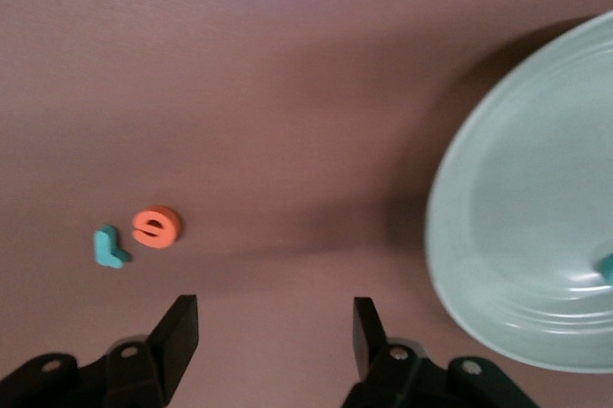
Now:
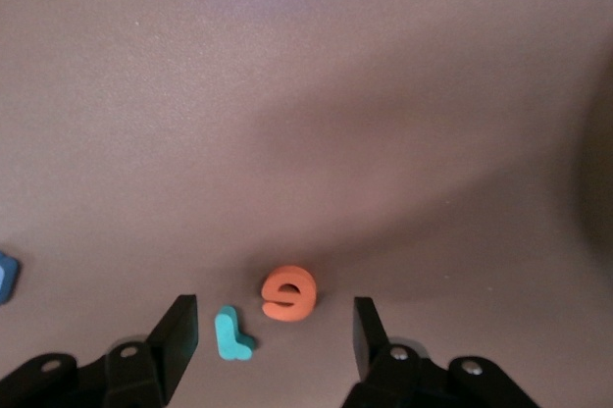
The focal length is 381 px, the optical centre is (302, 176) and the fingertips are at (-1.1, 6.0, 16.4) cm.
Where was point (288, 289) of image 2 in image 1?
[153, 224]
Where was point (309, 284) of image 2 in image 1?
[170, 223]
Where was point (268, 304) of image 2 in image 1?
[137, 231]
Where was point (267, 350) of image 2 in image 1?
[137, 264]
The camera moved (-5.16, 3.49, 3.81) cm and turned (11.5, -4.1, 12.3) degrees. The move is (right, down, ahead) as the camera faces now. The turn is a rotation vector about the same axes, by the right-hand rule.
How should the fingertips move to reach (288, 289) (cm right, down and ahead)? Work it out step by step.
Match in image 1: (153, 224)
Lens distortion: small
Corrected for the turn = (153, 224) rotated by (-11.5, 4.1, -12.3) degrees = (199, 331)
Disparity in x = 199 - 288 = -89 px
Pixels from centre = 199 - 302 = -103 px
Depth = (focal length * move right - pixels from centre * move ahead) / disparity = (381 * (-5.16) - (-103) * 3.81) / (-89) = (-1965.96 - (-392.43)) / (-89) = -1573.53 / (-89) = 17.7 cm
Right of the camera = (x - centre x) * depth / focal length = (288 - 302) * 17.7 / 381 = -0.7 cm
Down from the camera = (y - centre y) * depth / focal length = (289 - 176) * 17.7 / 381 = 5.2 cm
Offset = (right, down, depth) - fingertips = (-0.7, 5.2, 17.7) - (-1.1, 6.0, 16.4) = (0.4, -0.8, 1.3) cm
Would the fingertips close on that exact spot? maybe
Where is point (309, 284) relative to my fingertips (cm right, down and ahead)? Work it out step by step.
Match in image 1: (170, 223)
Lens distortion: small
Corrected for the turn = (170, 223) rotated by (-11.5, 4.1, -12.3) degrees = (215, 327)
Disparity in x = 215 - 309 = -94 px
Pixels from centre = 215 - 302 = -87 px
Depth = (focal length * move right - pixels from centre * move ahead) / disparity = (381 * (-5.16) - (-87) * 3.81) / (-94) = (-1965.96 - (-331.47)) / (-94) = -1634.49 / (-94) = 17.4 cm
Right of the camera = (x - centre x) * depth / focal length = (309 - 302) * 17.4 / 381 = 0.3 cm
Down from the camera = (y - centre y) * depth / focal length = (284 - 176) * 17.4 / 381 = 4.9 cm
Offset = (right, down, depth) - fingertips = (0.3, 4.9, 17.4) - (-1.1, 6.0, 16.4) = (1.4, -1.1, 1.0) cm
Would the fingertips close on that exact spot? maybe
